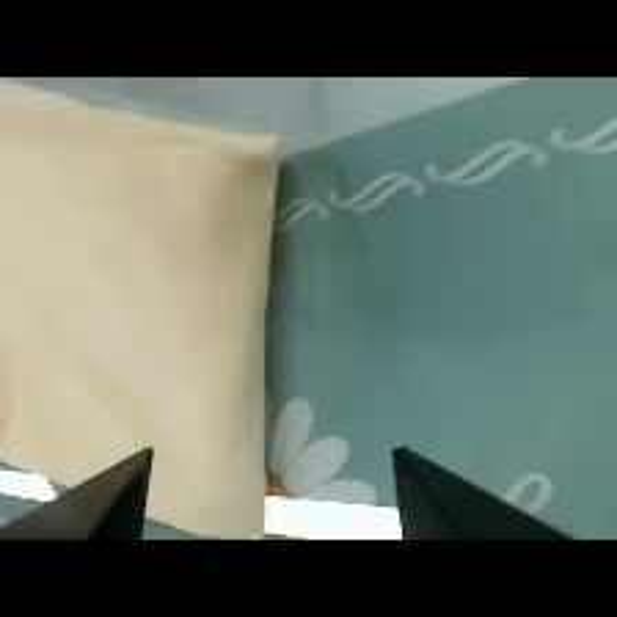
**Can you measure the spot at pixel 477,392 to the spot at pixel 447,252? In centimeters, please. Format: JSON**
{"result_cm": 4.4}

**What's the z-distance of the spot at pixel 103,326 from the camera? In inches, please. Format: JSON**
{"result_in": 10.9}

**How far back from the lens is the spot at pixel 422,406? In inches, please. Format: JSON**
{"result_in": 8.2}

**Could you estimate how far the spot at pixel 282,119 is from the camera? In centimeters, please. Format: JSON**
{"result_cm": 21.8}

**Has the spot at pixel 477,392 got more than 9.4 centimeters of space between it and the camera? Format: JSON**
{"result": true}

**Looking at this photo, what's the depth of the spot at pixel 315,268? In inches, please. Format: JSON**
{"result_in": 8.8}

